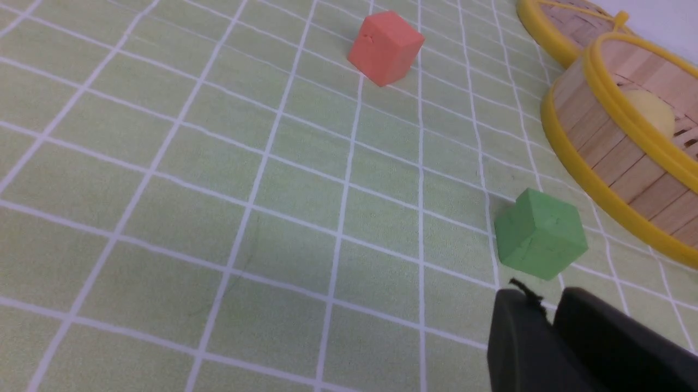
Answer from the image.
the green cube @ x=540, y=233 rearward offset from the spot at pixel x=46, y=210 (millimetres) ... 72
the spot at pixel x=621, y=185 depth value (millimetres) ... 366
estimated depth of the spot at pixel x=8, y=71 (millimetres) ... 239
